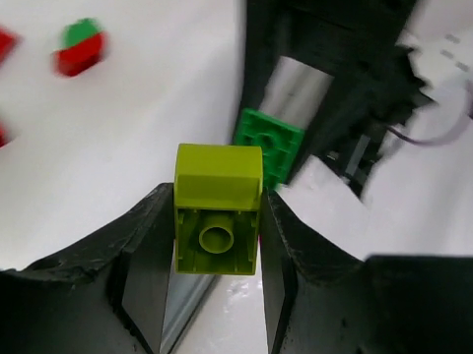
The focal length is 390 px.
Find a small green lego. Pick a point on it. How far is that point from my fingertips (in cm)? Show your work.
Where the fingertips would meet: pixel (216, 195), depth ≈ 14.9 cm
Small green lego: pixel (218, 185), depth ≈ 13.8 cm
Forward = object depth - fingertip depth = 13.8 - 14.9 = -1.1 cm
Right of the fingertips ≈ 0.1 cm
Down from the fingertips ≈ -0.5 cm
Distance = √(forward² + right² + down²) = √((-1.1)² + 0.1² + (-0.5)²) = 1.2 cm
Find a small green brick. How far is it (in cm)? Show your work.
Position in the image: (80, 30)
Opposite edges: (63, 39), (96, 23)
Size in pixels = √((96 - 63)² + (39 - 23)²) = 37 px
Actual size ≈ 4.1 cm
Distance = focal length · actual size / size in pixels = 390 · 4.1 / 37 = 43.2 cm
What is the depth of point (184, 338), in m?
0.391
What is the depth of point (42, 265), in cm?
7.3
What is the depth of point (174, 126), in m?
0.467
